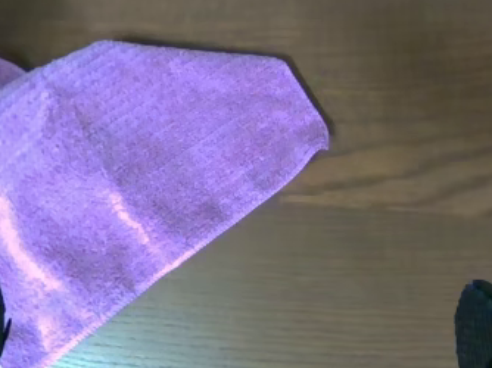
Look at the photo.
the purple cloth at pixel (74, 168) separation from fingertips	9.9 inches
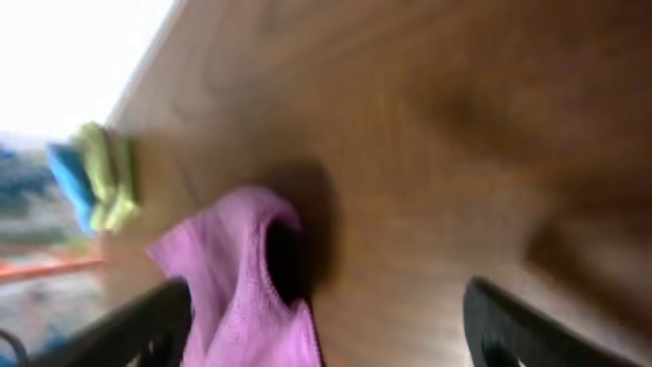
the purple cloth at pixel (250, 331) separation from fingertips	4.3 inches
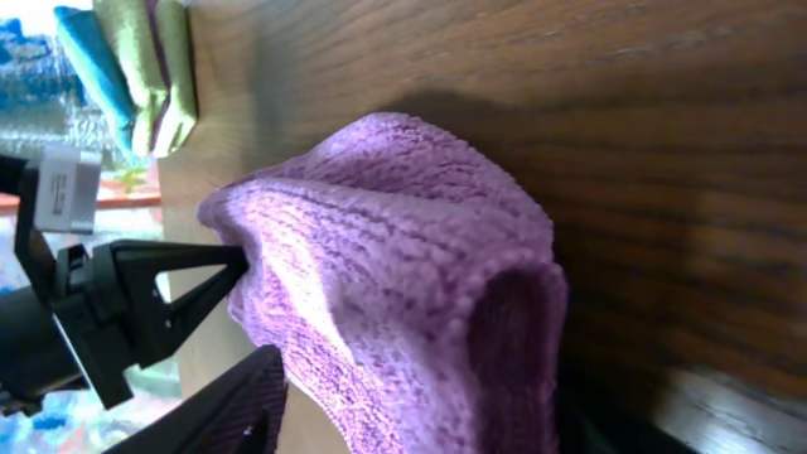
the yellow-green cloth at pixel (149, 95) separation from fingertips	16.2 inches
